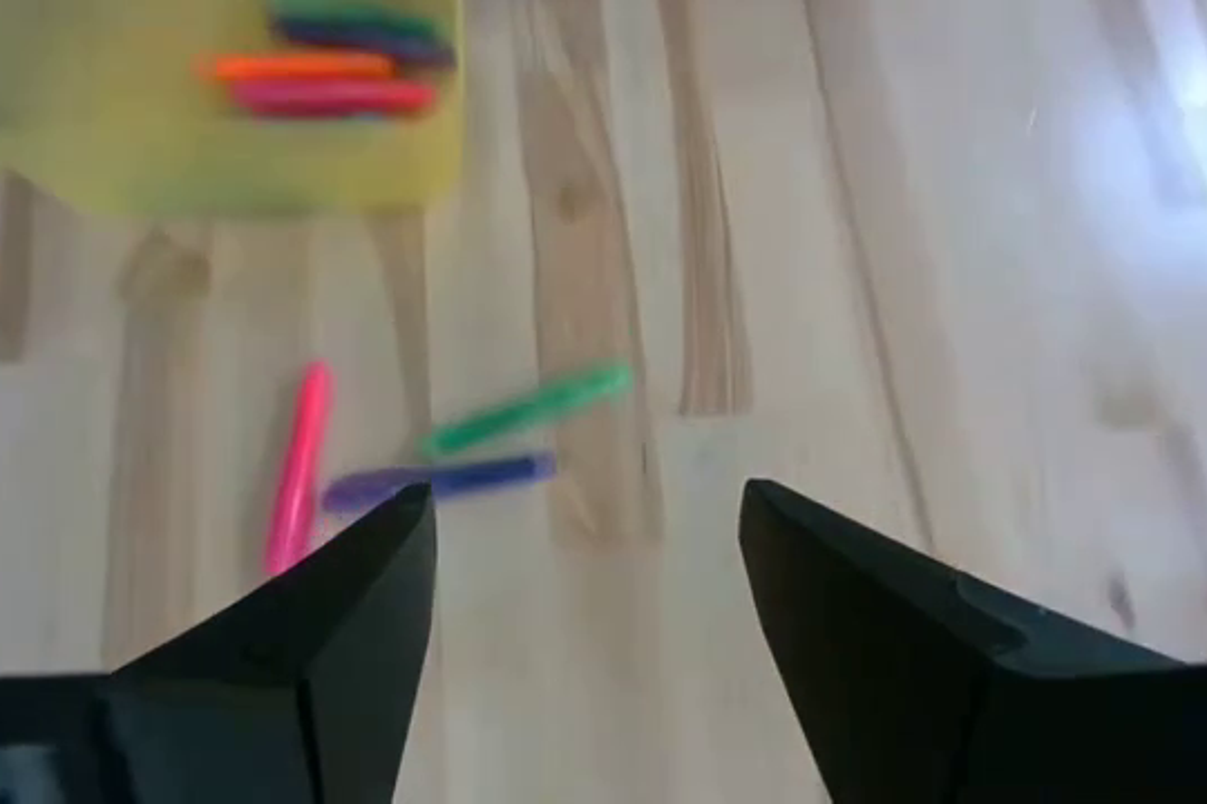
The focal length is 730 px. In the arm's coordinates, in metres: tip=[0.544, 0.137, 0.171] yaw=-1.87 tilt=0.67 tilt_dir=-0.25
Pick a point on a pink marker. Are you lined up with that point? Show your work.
Pink marker: pixel (293, 517)
Where the gripper would land, going straight down: (578, 588)
Offset right in the image ≈ -0.107 m
Offset up in the image ≈ 0.025 m
Image right, in the arm's axes = (cos(yaw), sin(yaw)) = (cos(-1.87), sin(-1.87)) = (-0.295, -0.956)
Image up, in the arm's axes = (-sin(yaw), cos(yaw)) = (0.956, -0.295)
Move = offset right · image right + offset up · image up = -0.107 · (-0.295, -0.956) + 0.025 · (0.956, -0.295) = (0.055, 0.095) m
Goal = tip + move = (0.544, 0.137) + (0.055, 0.095) = (0.599, 0.232) m
Length of the move = √(0.055² + 0.095²) = 0.110 m
Lined up (within 0.02 m)? 0.110 ≥ 0.02, so no
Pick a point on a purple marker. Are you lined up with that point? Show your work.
Purple marker: pixel (486, 479)
Where the gripper would land, going straight down: (578, 588)
Offset right in the image ≈ -0.035 m
Offset up in the image ≈ 0.041 m
Image right, in the arm's axes = (cos(yaw), sin(yaw)) = (cos(-1.87), sin(-1.87)) = (-0.295, -0.956)
Image up, in the arm's axes = (-sin(yaw), cos(yaw)) = (0.956, -0.295)
Move = offset right · image right + offset up · image up = -0.035 · (-0.295, -0.956) + 0.041 · (0.956, -0.295) = (0.050, 0.021) m
Goal = tip + move = (0.544, 0.137) + (0.050, 0.021) = (0.594, 0.158) m
Length of the move = √(0.050² + 0.021²) = 0.054 m
Lined up (within 0.02 m)? 0.054 ≥ 0.02, so no
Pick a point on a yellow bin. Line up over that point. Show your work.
Yellow bin: pixel (70, 88)
Where the gripper would land, going straight down: (578, 588)
Offset right in the image ≈ -0.217 m
Offset up in the image ≈ 0.206 m
Image right, in the arm's axes = (cos(yaw), sin(yaw)) = (cos(-1.87), sin(-1.87)) = (-0.295, -0.956)
Image up, in the arm's axes = (-sin(yaw), cos(yaw)) = (0.956, -0.295)
Move = offset right · image right + offset up · image up = -0.217 · (-0.295, -0.956) + 0.206 · (0.956, -0.295) = (0.261, 0.147) m
Goal = tip + move = (0.544, 0.137) + (0.261, 0.147) = (0.805, 0.284) m
Length of the move = √(0.261² + 0.147²) = 0.300 m
Lined up before moving (within 0.02 m)? 0.300 ≥ 0.02, so no
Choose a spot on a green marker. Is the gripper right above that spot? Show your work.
Green marker: pixel (580, 389)
Where the gripper would land, going straight down: (578, 588)
Offset right in the image ≈ 0.001 m
Offset up in the image ≈ 0.077 m
Image right, in the arm's axes = (cos(yaw), sin(yaw)) = (cos(-1.87), sin(-1.87)) = (-0.295, -0.956)
Image up, in the arm's axes = (-sin(yaw), cos(yaw)) = (0.956, -0.295)
Move = offset right · image right + offset up · image up = 0.001 · (-0.295, -0.956) + 0.077 · (0.956, -0.295) = (0.073, -0.024) m
Goal = tip + move = (0.544, 0.137) + (0.073, -0.024) = (0.617, 0.113) m
Length of the move = √(0.073² + (-0.024)²) = 0.077 m
Lined up (within 0.02 m)? 0.077 ≥ 0.02, so no
